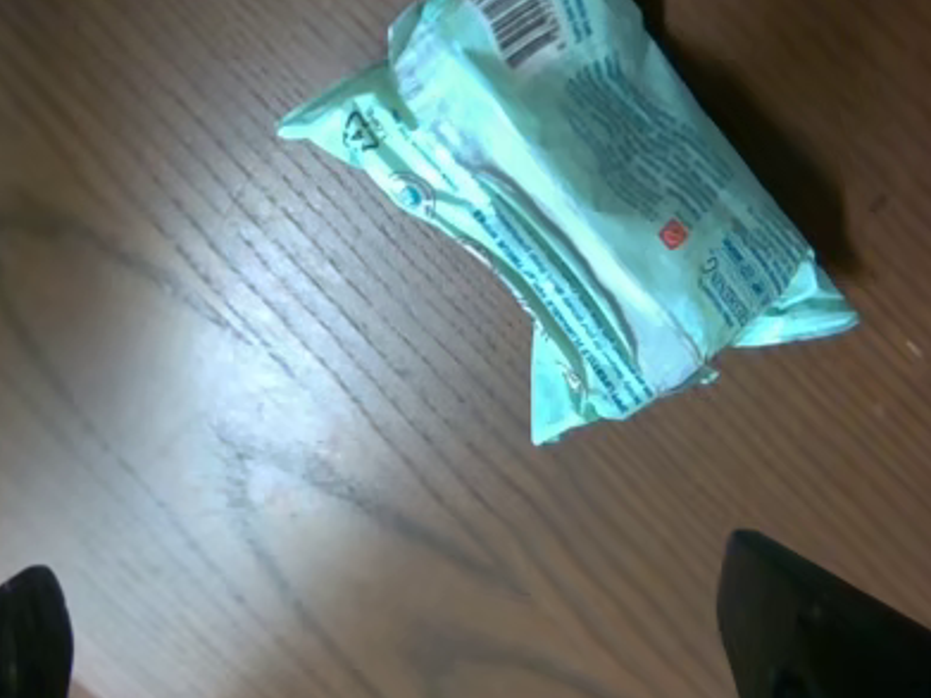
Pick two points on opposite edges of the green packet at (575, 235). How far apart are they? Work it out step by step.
True size ≈ 10.2 cm
Opposite edges: (414, 3), (681, 386)
Size in the image = sqrt((681 - 414)^2 + (386 - 3)^2) = 467 px
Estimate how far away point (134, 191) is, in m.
0.23
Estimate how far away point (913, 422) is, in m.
0.19
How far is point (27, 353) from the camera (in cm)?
26.4
